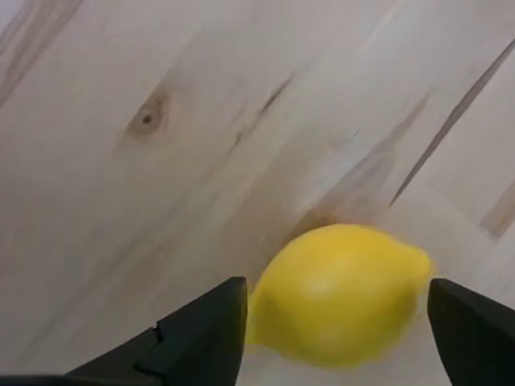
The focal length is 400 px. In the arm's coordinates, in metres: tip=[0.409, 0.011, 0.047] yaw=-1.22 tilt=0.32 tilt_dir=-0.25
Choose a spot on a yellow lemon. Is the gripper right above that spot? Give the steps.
Yellow lemon: at (337, 293)
Where the gripper would land: (329, 284)
Gap right in the image ~ 0.002 m
Gap up in the image ~ -0.002 m
Image right, in the arm's axes = (cos(yaw), sin(yaw)) = (cos(-1.22), sin(-1.22)) = (0.344, -0.939)
Image up, in the arm's axes = (-sin(yaw), cos(yaw)) = (0.939, 0.344)
Move = gap right * image right + gap up * image up = 0.002 * (0.344, -0.939) + (-0.002) * (0.939, 0.344) = (-0.001, -0.003) m
New position = tip + move = (0.409, 0.011) + (-0.001, -0.003) = (0.408, 0.008) m
Distance to move = sqrt((-0.001)**2 + (-0.003)**2) = 0.003 m
Lined up (within 0.02 m)? 0.003 < 0.02, so yes
